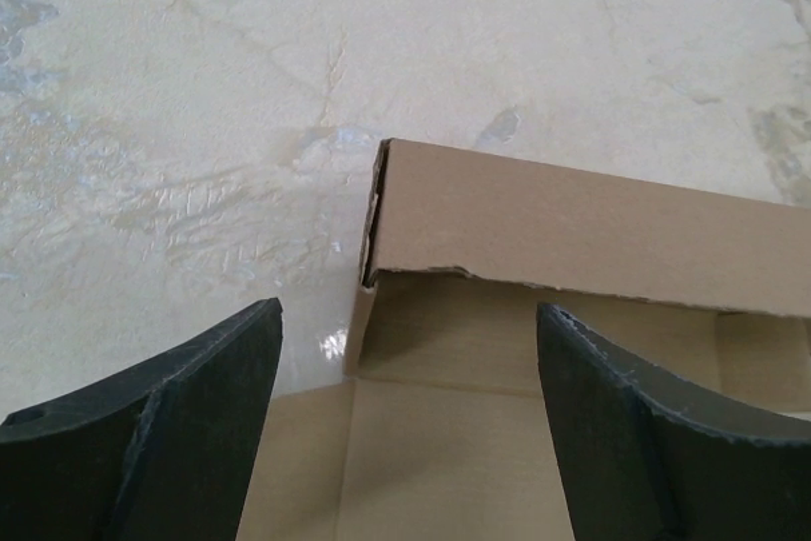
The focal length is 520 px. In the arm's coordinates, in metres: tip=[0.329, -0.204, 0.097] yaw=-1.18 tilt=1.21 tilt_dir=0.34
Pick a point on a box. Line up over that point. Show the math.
Box: pixel (425, 450)
Spot straight below the gripper: (387, 354)
Gap right in the picture ≈ 0.017 m
Gap up in the picture ≈ -0.040 m
Picture right, in the arm's axes = (cos(yaw), sin(yaw)) = (cos(-1.18), sin(-1.18)) = (0.381, -0.925)
Picture up, in the arm's axes = (-sin(yaw), cos(yaw)) = (0.925, 0.381)
Move = gap right * picture right + gap up * picture up = 0.017 * (0.381, -0.925) + (-0.040) * (0.925, 0.381) = (-0.031, -0.031) m
New position = tip + move = (0.329, -0.204) + (-0.031, -0.031) = (0.298, -0.235) m
Distance to move = sqrt((-0.031)^2 + (-0.031)^2) = 0.044 m
Lined up to begin with (within 0.02 m)? 0.044 >= 0.02, so no
